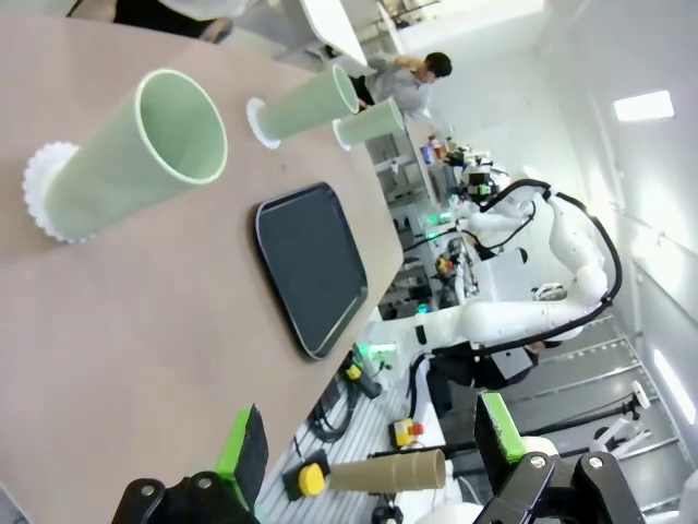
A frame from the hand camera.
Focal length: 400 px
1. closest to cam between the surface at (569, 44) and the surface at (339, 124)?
The surface at (339, 124).
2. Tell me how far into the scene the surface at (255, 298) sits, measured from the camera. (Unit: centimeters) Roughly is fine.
52 centimetres.
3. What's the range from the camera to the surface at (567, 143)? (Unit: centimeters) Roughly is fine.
437 centimetres.
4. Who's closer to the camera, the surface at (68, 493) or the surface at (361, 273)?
The surface at (68, 493).
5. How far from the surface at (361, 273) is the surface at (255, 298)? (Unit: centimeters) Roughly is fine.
39 centimetres.
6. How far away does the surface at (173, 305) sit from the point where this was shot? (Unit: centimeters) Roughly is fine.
39 centimetres.
